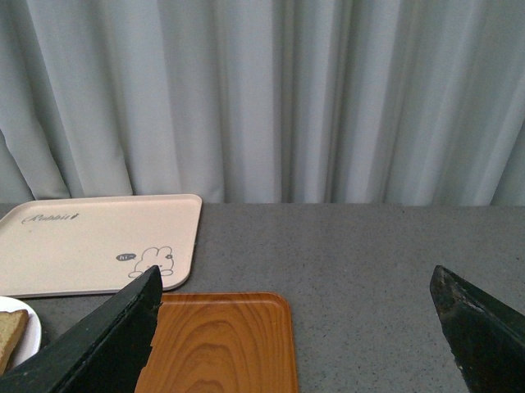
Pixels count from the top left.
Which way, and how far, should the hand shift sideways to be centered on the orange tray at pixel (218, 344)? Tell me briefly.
Something like 6.2cm to the left.
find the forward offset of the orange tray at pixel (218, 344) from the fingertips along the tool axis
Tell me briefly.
17.8cm in the pointing direction.
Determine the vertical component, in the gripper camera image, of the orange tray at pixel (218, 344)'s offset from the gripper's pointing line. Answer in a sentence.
Jog 27.9cm down.
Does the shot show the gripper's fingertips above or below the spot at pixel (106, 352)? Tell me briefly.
In the shot, the gripper's fingertips are above the spot at pixel (106, 352).
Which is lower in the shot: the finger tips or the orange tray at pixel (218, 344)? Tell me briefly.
The orange tray at pixel (218, 344) is lower in the shot.
